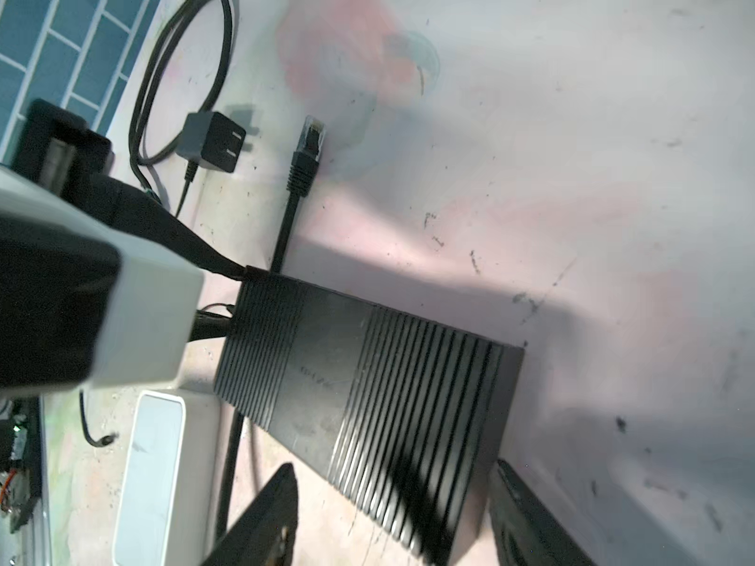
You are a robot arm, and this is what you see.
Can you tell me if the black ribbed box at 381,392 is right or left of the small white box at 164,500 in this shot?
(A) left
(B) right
B
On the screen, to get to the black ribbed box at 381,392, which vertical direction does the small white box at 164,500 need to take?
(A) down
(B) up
B
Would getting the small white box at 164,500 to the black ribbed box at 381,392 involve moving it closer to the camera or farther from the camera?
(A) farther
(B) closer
B
